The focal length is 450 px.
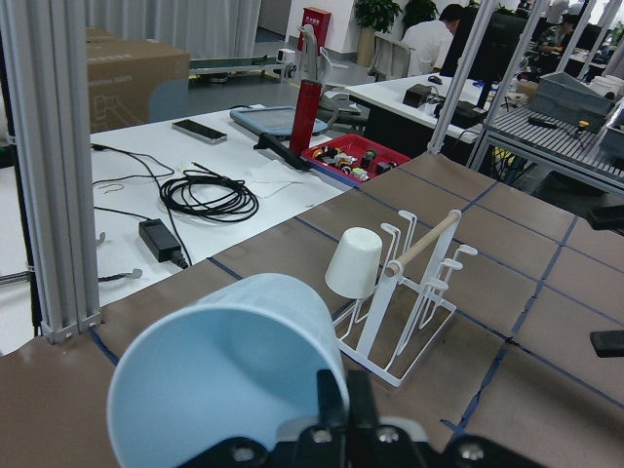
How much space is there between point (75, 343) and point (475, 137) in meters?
1.776

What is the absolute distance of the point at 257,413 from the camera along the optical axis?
19.8cm

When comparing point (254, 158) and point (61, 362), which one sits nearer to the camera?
point (61, 362)

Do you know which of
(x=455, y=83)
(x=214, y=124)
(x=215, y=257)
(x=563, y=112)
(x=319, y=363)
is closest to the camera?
(x=319, y=363)

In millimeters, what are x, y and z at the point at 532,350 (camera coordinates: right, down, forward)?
(367, 192, 759)

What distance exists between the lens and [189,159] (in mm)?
1245

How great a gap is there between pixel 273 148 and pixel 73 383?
964 millimetres

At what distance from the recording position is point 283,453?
4.48 inches

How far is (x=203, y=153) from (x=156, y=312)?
0.733 meters

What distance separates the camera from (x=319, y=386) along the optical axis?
0.479 feet

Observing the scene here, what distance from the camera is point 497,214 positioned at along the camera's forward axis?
1180mm

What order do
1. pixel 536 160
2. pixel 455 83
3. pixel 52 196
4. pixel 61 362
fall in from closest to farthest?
pixel 52 196 < pixel 61 362 < pixel 455 83 < pixel 536 160

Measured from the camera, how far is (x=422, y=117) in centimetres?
203.0

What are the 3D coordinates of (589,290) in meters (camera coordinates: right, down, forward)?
(0.582, 0.115, 0.955)

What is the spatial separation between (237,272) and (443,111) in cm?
91.3

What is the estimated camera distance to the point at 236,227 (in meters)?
1.015

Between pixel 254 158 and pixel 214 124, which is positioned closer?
pixel 254 158

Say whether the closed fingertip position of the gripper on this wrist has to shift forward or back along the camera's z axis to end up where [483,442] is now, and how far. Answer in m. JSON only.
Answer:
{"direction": "back", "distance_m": 0.054}

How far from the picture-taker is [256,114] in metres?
1.543

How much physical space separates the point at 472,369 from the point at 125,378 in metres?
0.641

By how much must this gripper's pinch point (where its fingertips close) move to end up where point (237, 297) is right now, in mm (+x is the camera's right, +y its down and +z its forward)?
(-38, -36, -7)

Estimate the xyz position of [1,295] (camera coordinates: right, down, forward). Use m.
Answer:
(-0.496, 0.095, 0.713)

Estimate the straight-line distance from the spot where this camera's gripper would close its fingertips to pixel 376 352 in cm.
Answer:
53.6

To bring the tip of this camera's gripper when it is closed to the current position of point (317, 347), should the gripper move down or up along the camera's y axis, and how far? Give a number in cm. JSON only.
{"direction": "up", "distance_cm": 2.4}

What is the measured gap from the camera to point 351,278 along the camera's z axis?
636mm

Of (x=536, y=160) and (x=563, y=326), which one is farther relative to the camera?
(x=536, y=160)

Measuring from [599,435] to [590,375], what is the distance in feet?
0.407
